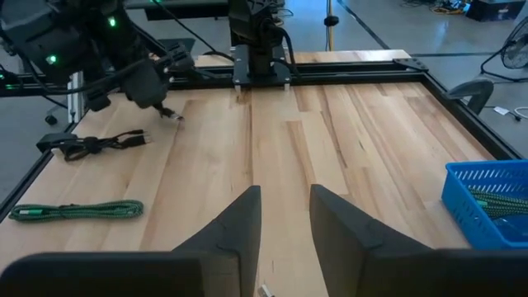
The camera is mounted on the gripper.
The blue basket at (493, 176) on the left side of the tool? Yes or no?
no

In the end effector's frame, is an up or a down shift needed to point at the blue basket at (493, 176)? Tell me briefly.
Move the gripper down.

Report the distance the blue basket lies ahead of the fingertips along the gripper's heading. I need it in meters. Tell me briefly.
0.22 m in the pointing direction.

